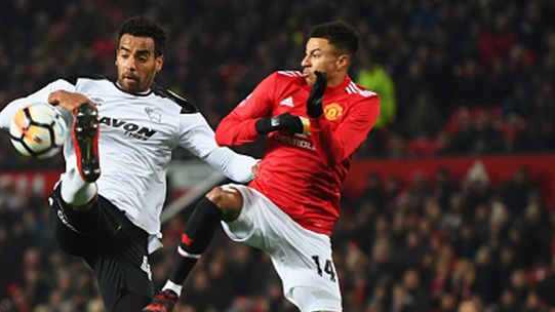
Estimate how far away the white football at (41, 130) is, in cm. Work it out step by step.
Edge pixels: (8, 130), (66, 130)
Physical size ≈ 31.1 cm
Apparent size = 66 - 8 = 58 px
Focal length ≈ 2690 px
Distance = focal length × physical size / apparent size = 2690 × 31.1 / 58 = 1442.4 cm
